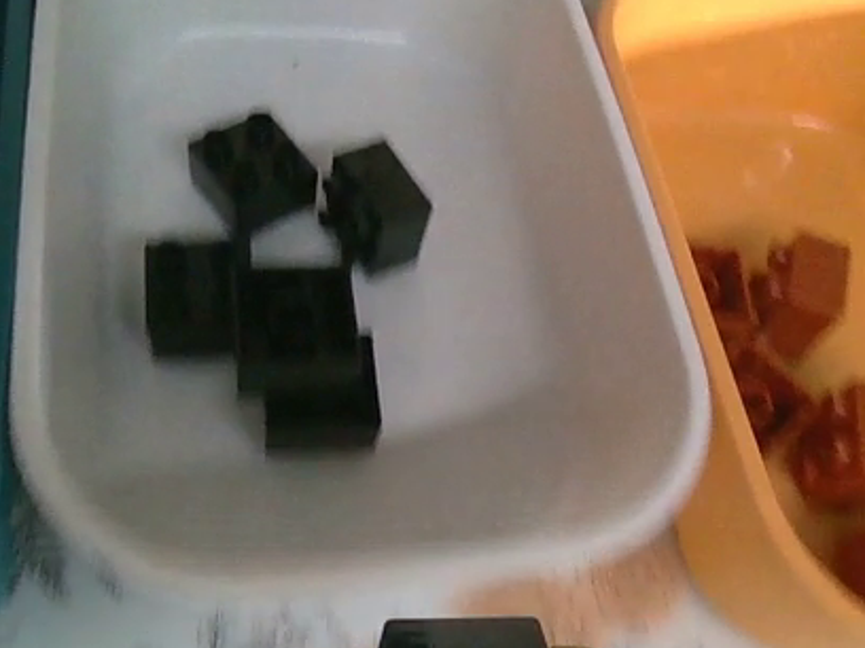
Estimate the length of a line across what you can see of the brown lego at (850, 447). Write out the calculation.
True size ≈ 3.7 cm
Edges: (843, 387), (858, 505)
Size in the image = √((858 − 843)² + (505 − 387)²) = 119 px
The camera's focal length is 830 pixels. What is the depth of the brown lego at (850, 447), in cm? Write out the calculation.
Depth = focal length × true size ÷ size in the image = 830 × 3.7 ÷ 119 = 25.8 cm
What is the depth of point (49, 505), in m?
0.165
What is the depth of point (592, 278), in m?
0.255
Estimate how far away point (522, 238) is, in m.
0.294
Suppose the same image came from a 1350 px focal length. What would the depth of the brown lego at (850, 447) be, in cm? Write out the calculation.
Depth = focal length × true size ÷ size in the image = 1350 × 3.7 ÷ 119 = 42.0 cm
